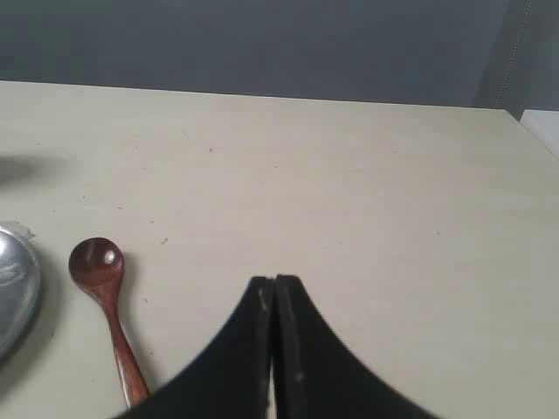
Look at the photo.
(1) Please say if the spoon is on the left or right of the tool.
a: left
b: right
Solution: a: left
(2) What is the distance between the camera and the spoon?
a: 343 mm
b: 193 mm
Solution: a: 343 mm
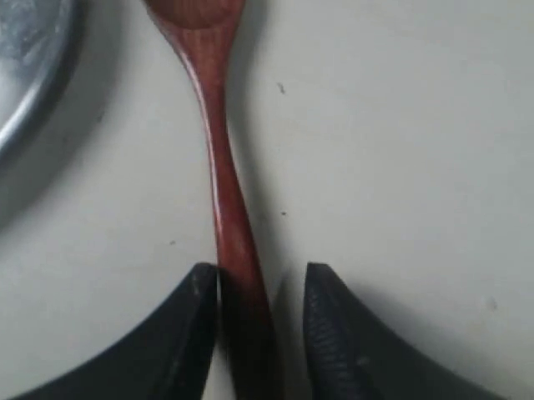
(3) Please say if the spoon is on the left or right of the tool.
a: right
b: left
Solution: b: left
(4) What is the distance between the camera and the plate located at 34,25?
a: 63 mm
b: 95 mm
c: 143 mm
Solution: c: 143 mm
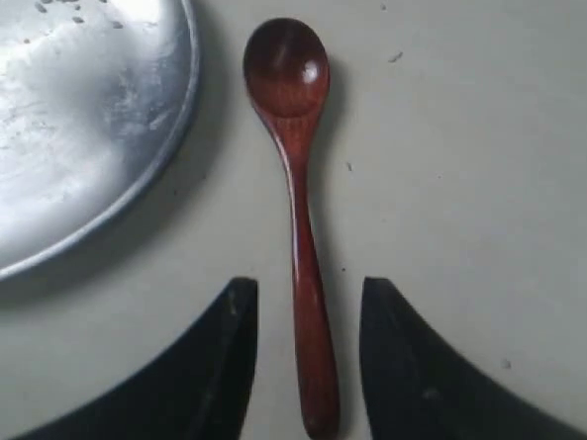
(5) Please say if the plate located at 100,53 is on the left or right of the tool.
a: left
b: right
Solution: a: left
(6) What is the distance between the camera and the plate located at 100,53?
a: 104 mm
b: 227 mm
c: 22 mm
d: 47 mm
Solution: b: 227 mm
